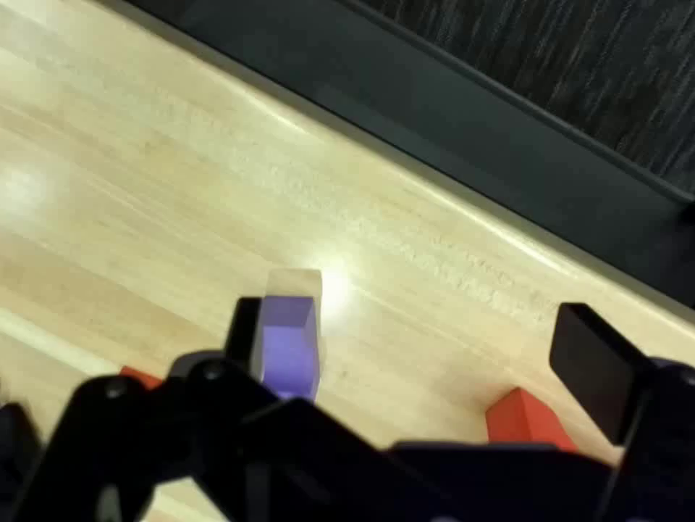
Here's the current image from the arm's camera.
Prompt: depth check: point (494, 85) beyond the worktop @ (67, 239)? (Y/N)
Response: Y

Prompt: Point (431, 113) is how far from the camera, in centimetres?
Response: I'd say 129.8 centimetres.

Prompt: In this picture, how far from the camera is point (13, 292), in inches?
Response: Approximately 16.4 inches.

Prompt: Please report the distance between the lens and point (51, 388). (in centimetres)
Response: It's 46.2 centimetres away.

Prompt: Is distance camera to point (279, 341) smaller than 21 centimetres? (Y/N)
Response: N

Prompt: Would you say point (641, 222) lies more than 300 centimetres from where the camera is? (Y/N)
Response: N

